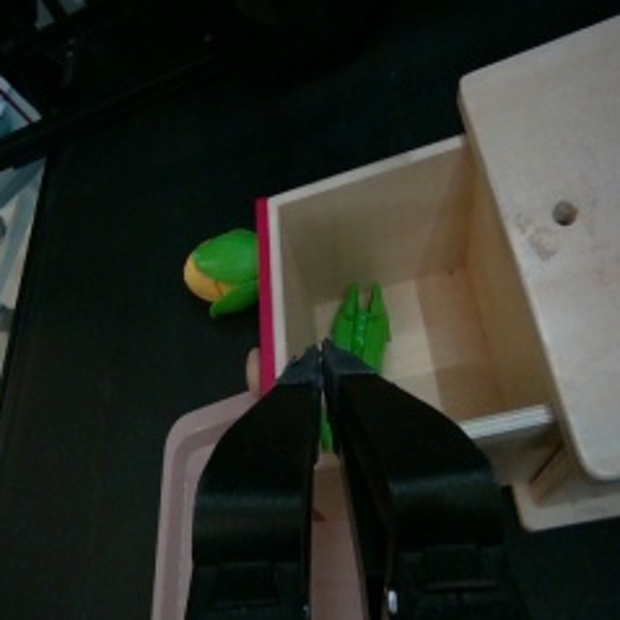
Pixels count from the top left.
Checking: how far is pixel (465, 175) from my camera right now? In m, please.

0.22 metres

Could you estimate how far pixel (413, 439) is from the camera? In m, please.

0.08 metres

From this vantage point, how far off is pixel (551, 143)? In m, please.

0.18 metres

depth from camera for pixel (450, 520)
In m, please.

0.07 metres

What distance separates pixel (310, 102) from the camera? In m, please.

0.40 metres

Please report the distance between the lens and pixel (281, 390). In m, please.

0.11 metres

